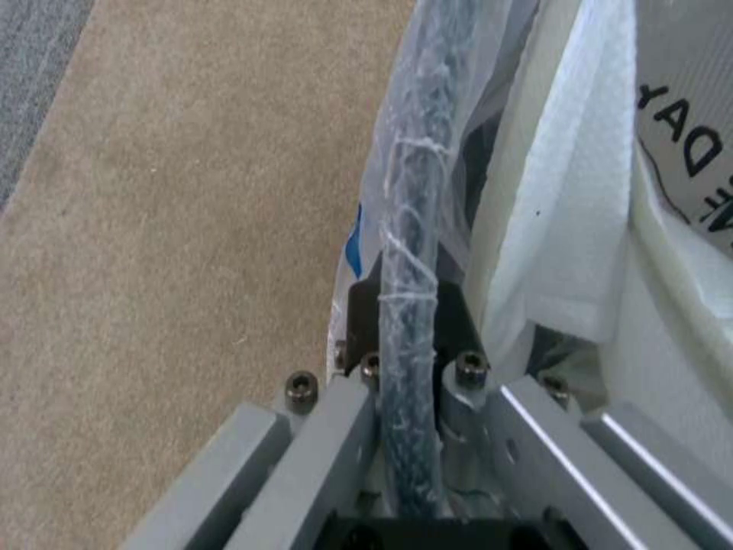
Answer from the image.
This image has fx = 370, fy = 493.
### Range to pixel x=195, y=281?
370 millimeters

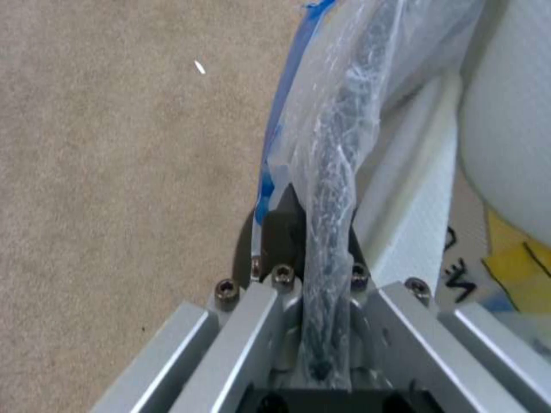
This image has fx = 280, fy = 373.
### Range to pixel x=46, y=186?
403 millimeters

